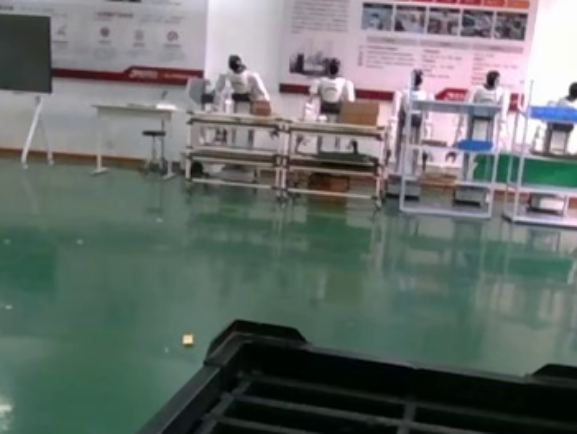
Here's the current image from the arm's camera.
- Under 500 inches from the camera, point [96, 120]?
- Yes.
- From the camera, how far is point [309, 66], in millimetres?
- 6112 millimetres.
